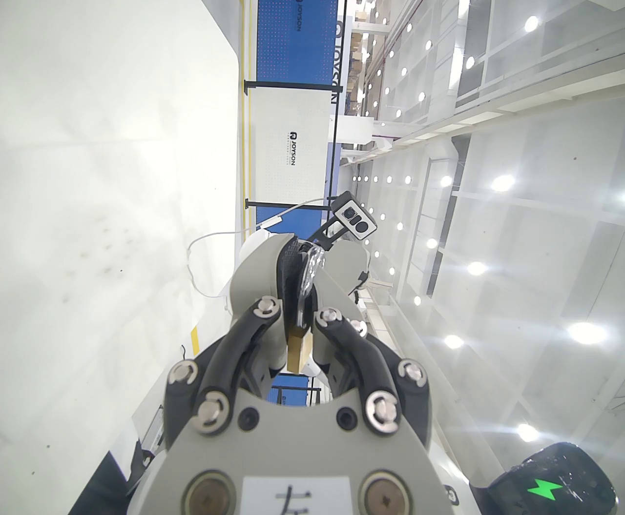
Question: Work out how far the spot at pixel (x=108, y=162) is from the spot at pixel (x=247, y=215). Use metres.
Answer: Straight line: 3.032 metres.

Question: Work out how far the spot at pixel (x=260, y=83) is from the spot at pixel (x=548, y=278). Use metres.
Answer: Straight line: 4.664 metres.

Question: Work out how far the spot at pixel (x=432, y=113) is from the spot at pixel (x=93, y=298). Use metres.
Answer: Straight line: 6.002 metres.

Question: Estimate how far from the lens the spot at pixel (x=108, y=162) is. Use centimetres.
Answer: 22.8 centimetres from the camera.

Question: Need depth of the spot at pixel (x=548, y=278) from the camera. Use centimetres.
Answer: The camera is 314.4 centimetres from the spot at pixel (x=548, y=278).

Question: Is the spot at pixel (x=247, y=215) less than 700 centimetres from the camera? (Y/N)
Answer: Y.

